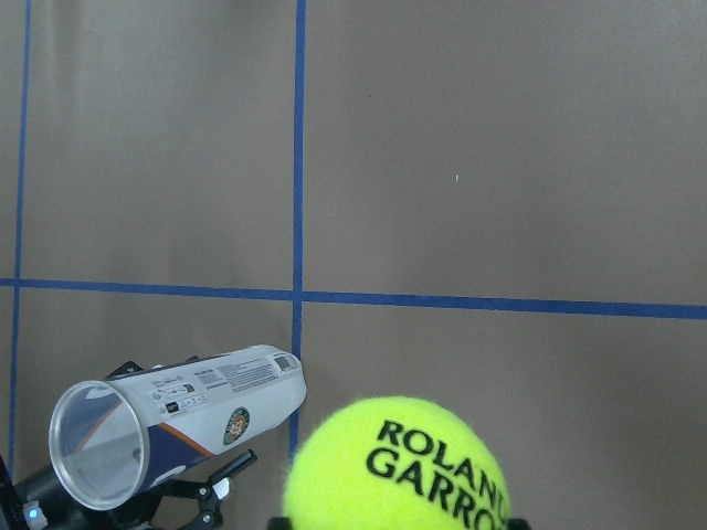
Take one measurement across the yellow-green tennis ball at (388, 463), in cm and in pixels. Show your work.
Actual size ≈ 5.9 cm
Endpoints: (293, 463), (496, 463)
Size in pixels = 496 − 293 = 203 px
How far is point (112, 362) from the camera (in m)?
0.580
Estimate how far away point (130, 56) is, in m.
0.583
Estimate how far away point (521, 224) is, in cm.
41.7
